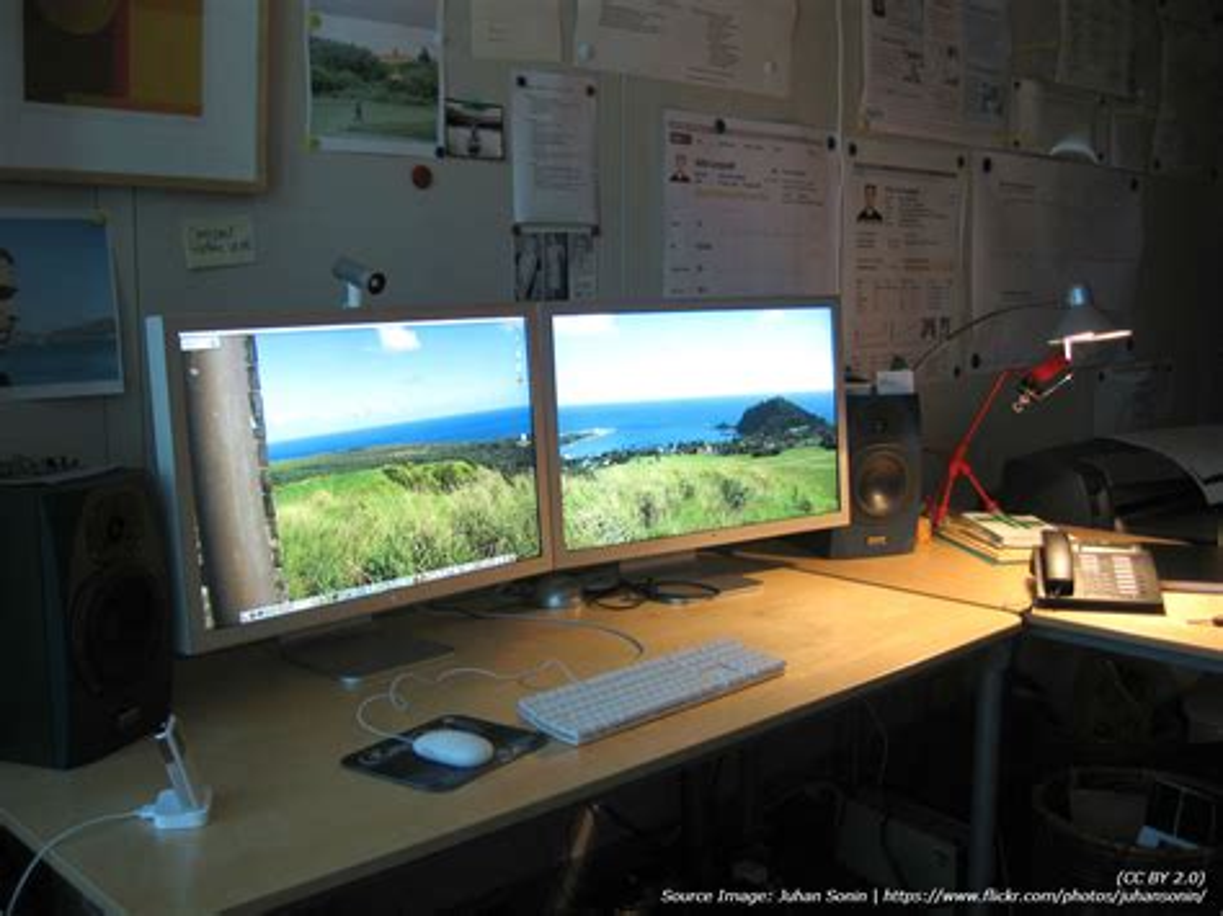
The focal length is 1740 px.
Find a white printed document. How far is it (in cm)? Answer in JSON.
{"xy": [901, 264], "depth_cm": 331.6}
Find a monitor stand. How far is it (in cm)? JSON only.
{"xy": [359, 648], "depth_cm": 224.1}
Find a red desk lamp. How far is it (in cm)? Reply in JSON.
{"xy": [1030, 380], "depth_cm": 283.7}
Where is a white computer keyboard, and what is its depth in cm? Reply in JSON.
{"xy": [646, 690], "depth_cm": 205.4}
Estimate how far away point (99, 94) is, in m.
2.14
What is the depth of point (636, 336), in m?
2.43
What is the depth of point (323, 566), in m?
2.10
